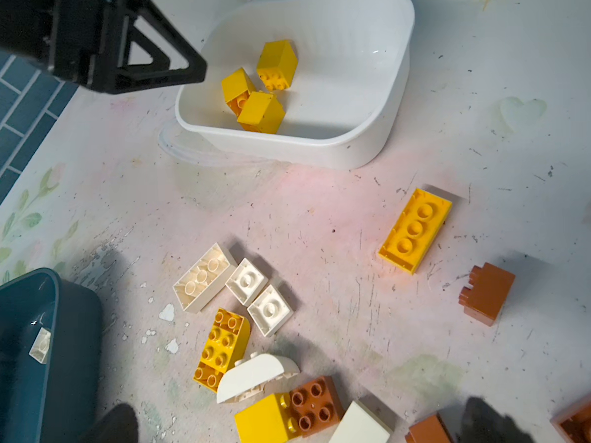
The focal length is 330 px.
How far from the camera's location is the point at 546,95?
0.945 feet

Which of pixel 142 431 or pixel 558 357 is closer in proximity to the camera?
pixel 558 357

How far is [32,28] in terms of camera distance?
0.188 meters

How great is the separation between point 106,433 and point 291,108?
0.362m

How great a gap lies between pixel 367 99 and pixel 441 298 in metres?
0.203

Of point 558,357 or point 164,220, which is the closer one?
point 558,357

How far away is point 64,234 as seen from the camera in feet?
1.622

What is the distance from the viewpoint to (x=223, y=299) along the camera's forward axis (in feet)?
1.126

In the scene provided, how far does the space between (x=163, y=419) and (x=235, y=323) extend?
118 millimetres

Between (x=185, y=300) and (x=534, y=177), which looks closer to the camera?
(x=534, y=177)

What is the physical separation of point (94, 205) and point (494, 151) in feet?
1.669

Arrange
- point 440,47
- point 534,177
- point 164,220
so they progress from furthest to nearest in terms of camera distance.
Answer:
point 164,220
point 440,47
point 534,177

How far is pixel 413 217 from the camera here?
0.285 metres

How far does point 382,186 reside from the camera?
317mm

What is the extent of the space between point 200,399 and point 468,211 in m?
0.286

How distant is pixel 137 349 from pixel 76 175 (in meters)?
0.322

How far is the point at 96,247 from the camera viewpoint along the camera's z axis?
45.3 centimetres

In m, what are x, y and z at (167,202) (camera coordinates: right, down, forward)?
(-0.163, -0.021, 0.428)

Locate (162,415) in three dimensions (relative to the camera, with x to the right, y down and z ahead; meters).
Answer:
(-0.129, 0.176, 0.323)

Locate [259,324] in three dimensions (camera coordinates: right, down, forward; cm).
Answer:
(-3.3, 8.8, 30.5)

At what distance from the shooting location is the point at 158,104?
51.8cm

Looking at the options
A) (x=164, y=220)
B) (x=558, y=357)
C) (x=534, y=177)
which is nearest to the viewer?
(x=558, y=357)

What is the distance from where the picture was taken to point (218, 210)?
15.28 inches
